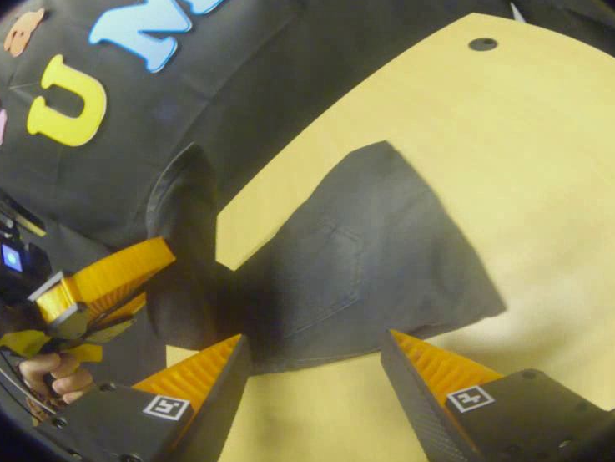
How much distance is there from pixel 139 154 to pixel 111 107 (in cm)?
19.3

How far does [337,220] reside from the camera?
0.253m

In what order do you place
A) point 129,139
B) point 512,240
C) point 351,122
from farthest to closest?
1. point 129,139
2. point 351,122
3. point 512,240

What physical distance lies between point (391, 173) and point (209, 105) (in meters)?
0.550

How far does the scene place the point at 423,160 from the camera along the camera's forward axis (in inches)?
11.56

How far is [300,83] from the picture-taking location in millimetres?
557

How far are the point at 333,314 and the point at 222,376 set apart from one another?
13.1cm

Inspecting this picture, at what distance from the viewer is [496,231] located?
20.3cm

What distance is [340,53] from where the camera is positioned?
500 mm

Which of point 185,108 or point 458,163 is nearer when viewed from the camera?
point 458,163

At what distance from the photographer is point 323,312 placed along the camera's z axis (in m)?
0.227

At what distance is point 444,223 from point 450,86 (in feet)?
0.934

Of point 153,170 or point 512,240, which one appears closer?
point 512,240

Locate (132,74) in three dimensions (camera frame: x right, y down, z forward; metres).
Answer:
(-0.439, -0.435, 0.448)

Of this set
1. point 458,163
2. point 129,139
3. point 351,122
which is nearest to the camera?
point 458,163

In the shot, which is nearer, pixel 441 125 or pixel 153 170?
pixel 441 125

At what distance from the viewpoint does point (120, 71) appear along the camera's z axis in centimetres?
42.7

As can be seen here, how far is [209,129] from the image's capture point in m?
0.626

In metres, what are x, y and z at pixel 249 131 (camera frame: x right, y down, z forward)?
(-0.155, -0.295, 0.650)

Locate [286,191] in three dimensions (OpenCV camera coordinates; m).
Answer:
(-0.037, -0.079, 0.470)

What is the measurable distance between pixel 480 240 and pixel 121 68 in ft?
2.643

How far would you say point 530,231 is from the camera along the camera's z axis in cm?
17.8

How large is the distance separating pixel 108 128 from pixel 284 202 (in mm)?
600
